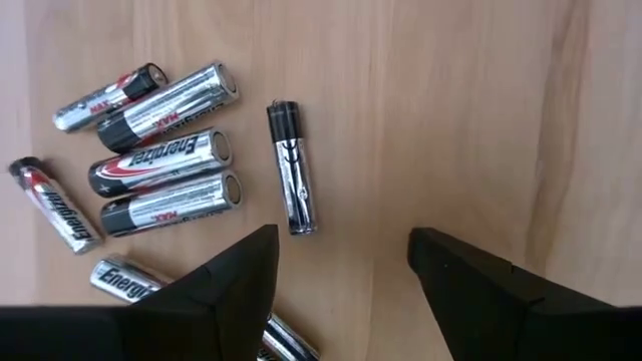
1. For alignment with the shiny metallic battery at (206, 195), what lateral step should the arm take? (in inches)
Close to 1.9 in left.
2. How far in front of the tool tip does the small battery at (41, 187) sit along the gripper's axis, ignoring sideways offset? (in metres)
About 0.018 m, forward only.
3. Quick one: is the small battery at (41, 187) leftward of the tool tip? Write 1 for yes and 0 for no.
1
